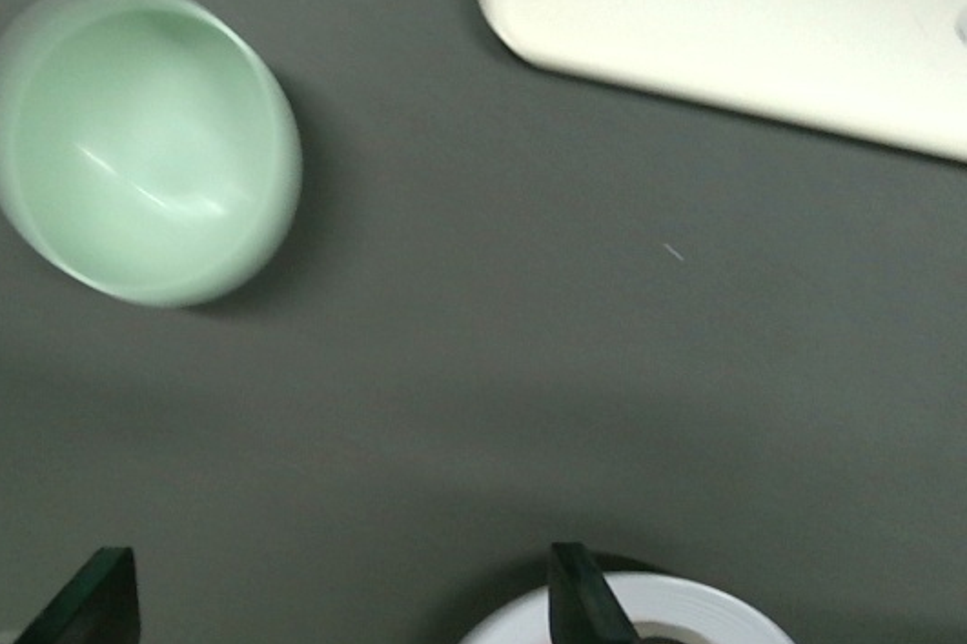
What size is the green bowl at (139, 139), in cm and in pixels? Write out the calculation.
True size ≈ 13.3 cm
Edges: (35, 247), (241, 42)
Apparent size = √((241 - 35)² + (247 - 42)²) = 291 px
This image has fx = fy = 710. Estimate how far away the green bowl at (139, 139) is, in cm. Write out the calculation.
Distance from the camera = focal length · true size / apparent size = 710 · 13.3 / 291 = 32.5 cm
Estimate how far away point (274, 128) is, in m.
0.314
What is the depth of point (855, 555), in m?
0.401
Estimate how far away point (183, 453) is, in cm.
40.2
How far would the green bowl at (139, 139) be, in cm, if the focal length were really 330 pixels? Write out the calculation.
Distance from the camera = focal length · true size / apparent size = 330 · 13.3 / 291 = 15.1 cm
